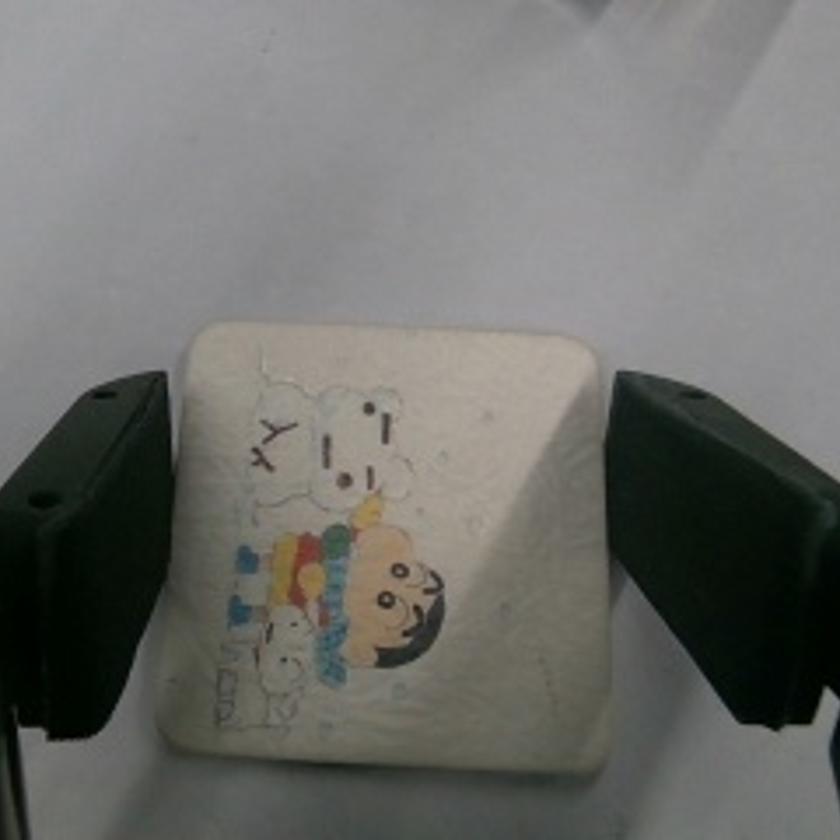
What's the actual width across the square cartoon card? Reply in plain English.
It measures about 0.051 m.
